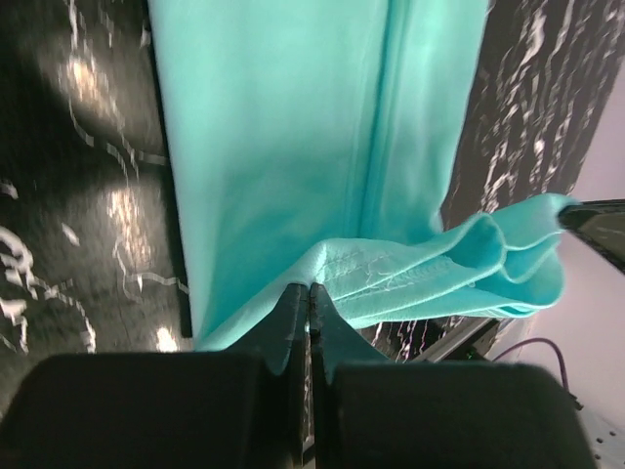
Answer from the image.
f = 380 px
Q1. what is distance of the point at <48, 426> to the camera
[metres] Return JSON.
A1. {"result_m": 0.029}

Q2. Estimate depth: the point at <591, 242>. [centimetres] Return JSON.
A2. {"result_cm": 22.0}

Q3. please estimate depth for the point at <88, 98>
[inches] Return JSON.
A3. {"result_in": 5.8}

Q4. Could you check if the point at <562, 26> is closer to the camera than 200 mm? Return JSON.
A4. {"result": false}

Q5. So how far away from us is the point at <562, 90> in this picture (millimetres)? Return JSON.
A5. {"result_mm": 411}

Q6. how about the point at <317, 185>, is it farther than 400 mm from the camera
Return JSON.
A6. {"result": false}

